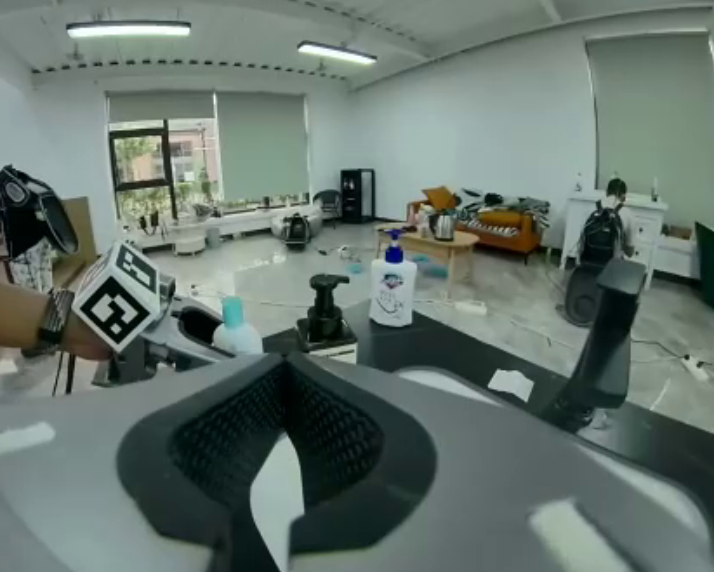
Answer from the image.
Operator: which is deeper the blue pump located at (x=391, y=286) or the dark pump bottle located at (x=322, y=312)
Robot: the blue pump
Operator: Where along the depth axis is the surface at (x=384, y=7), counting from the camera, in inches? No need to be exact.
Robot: 78 in
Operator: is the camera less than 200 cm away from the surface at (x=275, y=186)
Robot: nope
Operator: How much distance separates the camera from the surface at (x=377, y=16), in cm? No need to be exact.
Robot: 216 cm
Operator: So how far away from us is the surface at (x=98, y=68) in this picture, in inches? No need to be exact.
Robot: 66 in
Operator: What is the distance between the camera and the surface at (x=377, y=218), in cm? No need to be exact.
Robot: 516 cm
